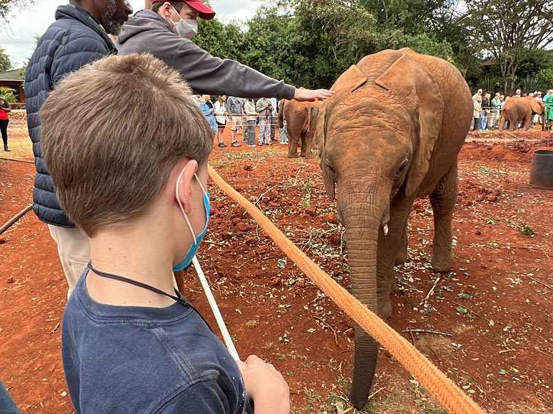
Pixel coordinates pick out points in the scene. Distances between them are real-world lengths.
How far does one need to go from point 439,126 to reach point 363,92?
2.84 ft

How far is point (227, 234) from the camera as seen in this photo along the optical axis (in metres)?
5.87

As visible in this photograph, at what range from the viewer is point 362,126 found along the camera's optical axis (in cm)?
305

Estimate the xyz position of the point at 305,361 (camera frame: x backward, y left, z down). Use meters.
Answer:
(-3.27, -0.23, 1.24)

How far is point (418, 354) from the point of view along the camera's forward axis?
1.51 meters

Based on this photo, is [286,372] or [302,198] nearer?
[286,372]

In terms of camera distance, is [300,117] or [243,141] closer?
[300,117]

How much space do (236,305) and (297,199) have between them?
3.66 meters

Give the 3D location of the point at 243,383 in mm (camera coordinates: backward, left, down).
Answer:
(-1015, 83, 440)

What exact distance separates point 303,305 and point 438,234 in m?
1.87

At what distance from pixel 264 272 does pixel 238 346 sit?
1.38 metres

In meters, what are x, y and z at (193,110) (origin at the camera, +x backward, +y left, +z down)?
(-1.01, 0.21, -0.24)

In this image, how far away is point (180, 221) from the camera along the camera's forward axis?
101 centimetres

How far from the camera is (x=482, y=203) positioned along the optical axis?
739 centimetres

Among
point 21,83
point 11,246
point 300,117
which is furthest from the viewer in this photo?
point 21,83

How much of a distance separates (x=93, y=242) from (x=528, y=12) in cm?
4077

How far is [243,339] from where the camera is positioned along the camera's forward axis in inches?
139

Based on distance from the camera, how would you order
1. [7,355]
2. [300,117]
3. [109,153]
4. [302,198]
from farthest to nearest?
1. [300,117]
2. [302,198]
3. [7,355]
4. [109,153]

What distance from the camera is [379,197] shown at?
289 cm

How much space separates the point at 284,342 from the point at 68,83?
297cm

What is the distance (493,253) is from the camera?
5168mm

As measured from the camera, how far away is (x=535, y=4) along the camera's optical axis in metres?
31.7
